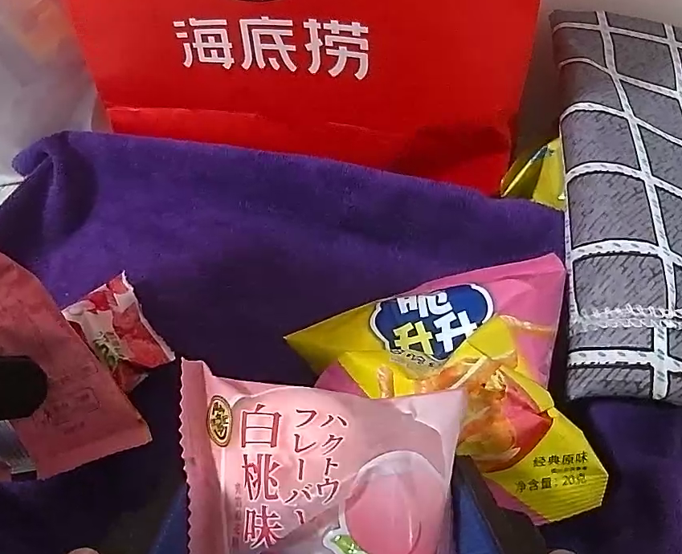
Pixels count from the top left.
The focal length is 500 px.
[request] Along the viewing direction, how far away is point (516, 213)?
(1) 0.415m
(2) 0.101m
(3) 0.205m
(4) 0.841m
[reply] 3
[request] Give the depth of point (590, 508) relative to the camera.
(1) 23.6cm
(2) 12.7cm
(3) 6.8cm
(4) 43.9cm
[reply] 2
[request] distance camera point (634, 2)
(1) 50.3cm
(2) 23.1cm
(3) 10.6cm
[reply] 2
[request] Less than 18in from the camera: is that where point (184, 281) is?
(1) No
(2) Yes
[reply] 2
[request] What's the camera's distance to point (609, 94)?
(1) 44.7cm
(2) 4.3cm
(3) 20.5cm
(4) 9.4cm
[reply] 3
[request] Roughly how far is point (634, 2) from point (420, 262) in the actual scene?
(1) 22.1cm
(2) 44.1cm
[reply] 1
